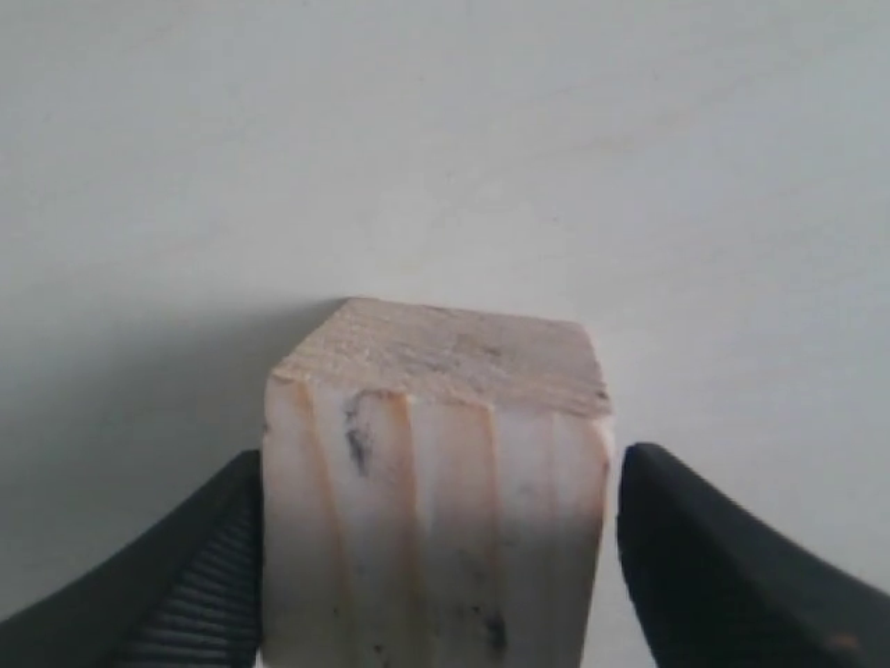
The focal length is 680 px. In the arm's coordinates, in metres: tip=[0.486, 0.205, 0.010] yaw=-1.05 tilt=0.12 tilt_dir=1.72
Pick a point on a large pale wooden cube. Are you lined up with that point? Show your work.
Large pale wooden cube: pixel (437, 446)
Where the gripper would land: (451, 499)
Offset right in the image ~ -0.001 m
Offset up in the image ~ 0.021 m
Image right, in the arm's axes = (cos(yaw), sin(yaw)) = (cos(-1.05), sin(-1.05)) = (0.498, -0.867)
Image up, in the arm's axes = (-sin(yaw), cos(yaw)) = (0.867, 0.498)
Move = offset right * image right + offset up * image up = -0.001 * (0.498, -0.867) + 0.021 * (0.867, 0.498) = (0.018, 0.011) m
Target = tip + move = (0.486, 0.205) + (0.018, 0.011) = (0.504, 0.216) m
Length of the move = sqrt(0.018**2 + 0.011**2) = 0.021 m
Lined up (within 0.02 m)? 0.021 >= 0.02, so no
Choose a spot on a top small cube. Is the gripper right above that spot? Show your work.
Top small cube: pixel (431, 354)
Where the gripper would land: (451, 499)
Offset right in the image ~ -0.005 m
Offset up in the image ~ 0.026 m
Image right, in the arm's axes = (cos(yaw), sin(yaw)) = (cos(-1.05), sin(-1.05)) = (0.498, -0.867)
Image up, in the arm's axes = (-sin(yaw), cos(yaw)) = (0.867, 0.498)
Move = offset right * image right + offset up * image up = -0.005 * (0.498, -0.867) + 0.026 * (0.867, 0.498) = (0.020, 0.017) m
Target = tip + move = (0.486, 0.205) + (0.020, 0.017) = (0.506, 0.222) m
Length of the move = sqrt(0.020**2 + 0.017**2) = 0.026 m
Lined up (within 0.02 m)? 0.026 >= 0.02, so no
